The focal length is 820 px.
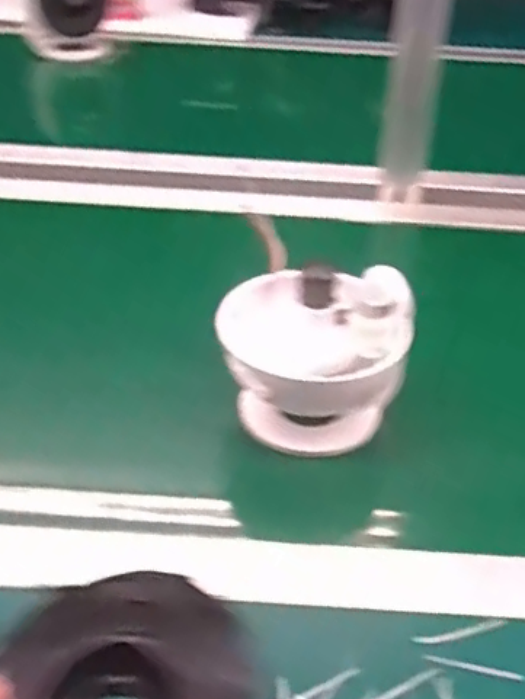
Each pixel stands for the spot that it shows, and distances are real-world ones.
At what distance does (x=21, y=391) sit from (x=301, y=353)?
79.9 centimetres

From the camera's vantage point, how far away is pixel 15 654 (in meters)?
0.28

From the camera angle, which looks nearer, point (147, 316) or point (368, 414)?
point (368, 414)

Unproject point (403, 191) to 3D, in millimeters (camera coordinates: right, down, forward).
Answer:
(143, -160, 826)

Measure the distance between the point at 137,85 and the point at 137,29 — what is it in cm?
7.9

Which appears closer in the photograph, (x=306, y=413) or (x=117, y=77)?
(x=306, y=413)

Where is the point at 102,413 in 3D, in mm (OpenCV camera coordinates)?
(-252, 101, 1303)

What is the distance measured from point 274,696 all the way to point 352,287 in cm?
24.5

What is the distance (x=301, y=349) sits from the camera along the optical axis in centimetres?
50.5

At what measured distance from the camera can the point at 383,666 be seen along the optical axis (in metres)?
0.40

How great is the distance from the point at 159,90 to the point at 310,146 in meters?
0.26

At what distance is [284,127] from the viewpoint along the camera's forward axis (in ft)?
4.51

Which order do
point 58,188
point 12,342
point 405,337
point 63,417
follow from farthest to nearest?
point 63,417 > point 12,342 > point 58,188 > point 405,337

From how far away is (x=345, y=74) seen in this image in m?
1.33

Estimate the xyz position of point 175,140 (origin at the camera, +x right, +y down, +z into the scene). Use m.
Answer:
(-0.143, -0.345, 1.371)

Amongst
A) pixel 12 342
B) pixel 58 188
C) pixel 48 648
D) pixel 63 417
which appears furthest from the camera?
pixel 63 417

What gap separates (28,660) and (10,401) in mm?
970

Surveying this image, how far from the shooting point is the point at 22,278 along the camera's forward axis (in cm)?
112.4

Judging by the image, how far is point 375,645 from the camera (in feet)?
1.35

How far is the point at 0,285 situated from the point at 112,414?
30.1cm

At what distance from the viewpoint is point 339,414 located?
0.55 m

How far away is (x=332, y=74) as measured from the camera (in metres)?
1.33

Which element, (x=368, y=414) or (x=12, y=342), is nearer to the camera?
(x=368, y=414)
